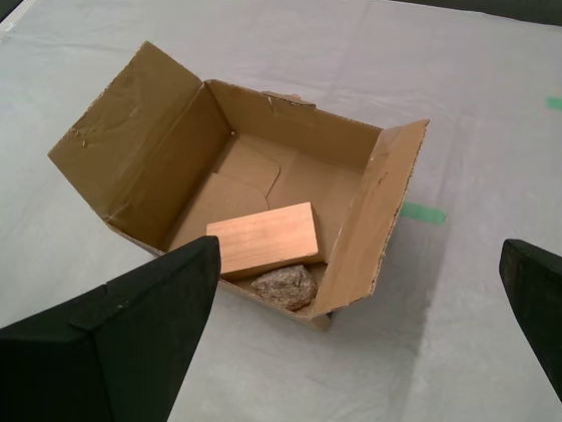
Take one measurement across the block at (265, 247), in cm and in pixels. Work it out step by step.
Physical size ≈ 6.3 cm
Edge pixels: (258, 214), (270, 269)
Size in the image = sqrt((270 - 258)^2 + (269 - 214)^2) = 56 px
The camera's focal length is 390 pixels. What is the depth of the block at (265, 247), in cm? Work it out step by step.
Depth = focal length * physical size / size in the image = 390 * 6.3 / 56 = 43.9 cm
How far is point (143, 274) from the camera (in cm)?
7.9
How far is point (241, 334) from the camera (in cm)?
41.7
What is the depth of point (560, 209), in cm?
45.2
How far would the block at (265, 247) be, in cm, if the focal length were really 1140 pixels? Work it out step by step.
Depth = focal length * physical size / size in the image = 1140 * 6.3 / 56 = 128.2 cm
